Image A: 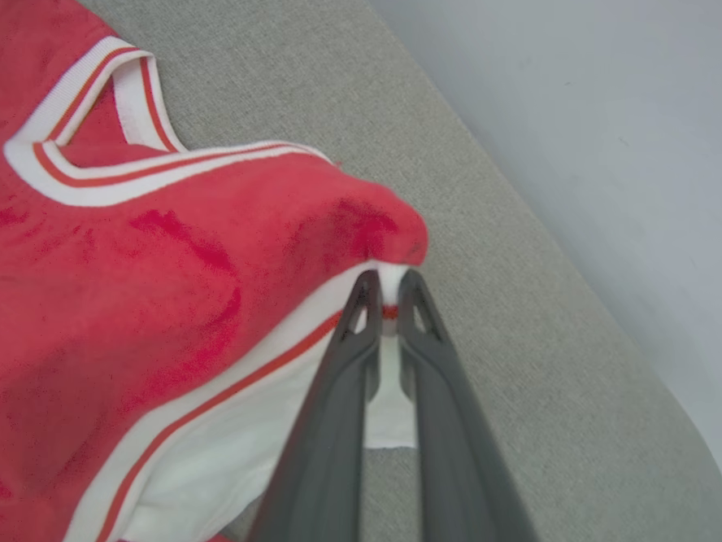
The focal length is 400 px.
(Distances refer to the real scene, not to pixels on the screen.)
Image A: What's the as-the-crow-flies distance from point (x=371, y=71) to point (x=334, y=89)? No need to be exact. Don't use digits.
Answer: Thirty-one millimetres.
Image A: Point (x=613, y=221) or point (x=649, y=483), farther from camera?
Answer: Point (x=613, y=221).
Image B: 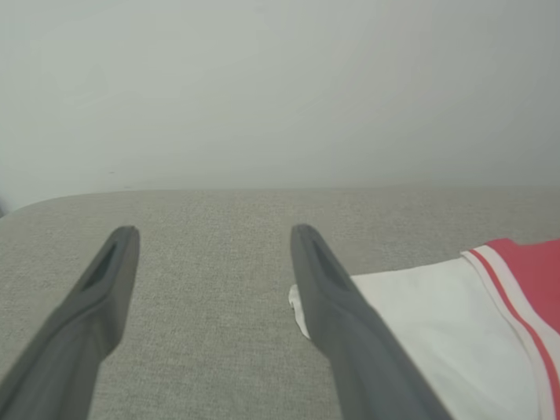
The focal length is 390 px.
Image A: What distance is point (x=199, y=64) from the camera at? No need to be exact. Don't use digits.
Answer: Two hundred sixteen millimetres.
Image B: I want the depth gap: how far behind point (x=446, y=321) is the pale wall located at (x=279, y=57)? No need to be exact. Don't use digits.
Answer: Two hundred ninety-three millimetres.
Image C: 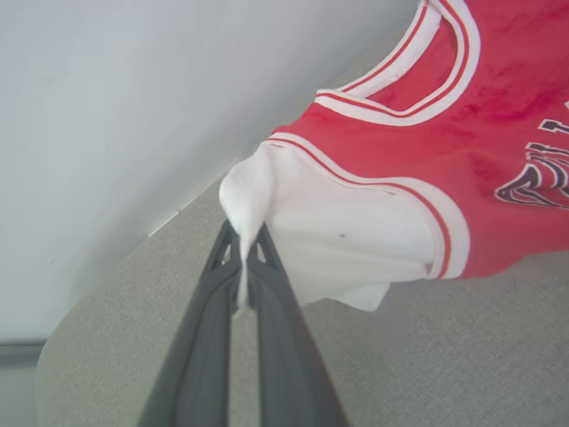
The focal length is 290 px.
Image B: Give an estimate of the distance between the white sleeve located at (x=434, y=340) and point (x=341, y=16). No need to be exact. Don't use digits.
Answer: Four hundred fourteen millimetres.
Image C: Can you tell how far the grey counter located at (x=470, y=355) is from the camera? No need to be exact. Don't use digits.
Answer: Two hundred thirty-six millimetres.
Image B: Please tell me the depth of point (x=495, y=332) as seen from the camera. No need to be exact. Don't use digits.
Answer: Two hundred eighteen millimetres.
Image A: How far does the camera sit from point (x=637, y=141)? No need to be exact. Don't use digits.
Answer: Three hundred ten millimetres.
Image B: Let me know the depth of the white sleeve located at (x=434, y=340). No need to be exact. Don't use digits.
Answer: Two hundred fourteen millimetres.
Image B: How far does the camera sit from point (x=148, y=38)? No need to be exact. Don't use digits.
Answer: Five hundred seventeen millimetres.
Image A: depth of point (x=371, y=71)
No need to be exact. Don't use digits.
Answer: Two hundred fifty-four millimetres.
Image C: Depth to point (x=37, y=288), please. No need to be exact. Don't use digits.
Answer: Five hundred thirty-four millimetres.
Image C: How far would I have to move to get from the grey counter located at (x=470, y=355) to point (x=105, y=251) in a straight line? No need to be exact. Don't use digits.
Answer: Six hundred eleven millimetres.
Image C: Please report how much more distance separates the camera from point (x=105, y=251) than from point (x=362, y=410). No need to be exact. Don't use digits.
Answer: Three hundred thirty-one millimetres.
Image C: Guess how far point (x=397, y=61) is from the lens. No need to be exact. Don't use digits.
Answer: Three hundred two millimetres.
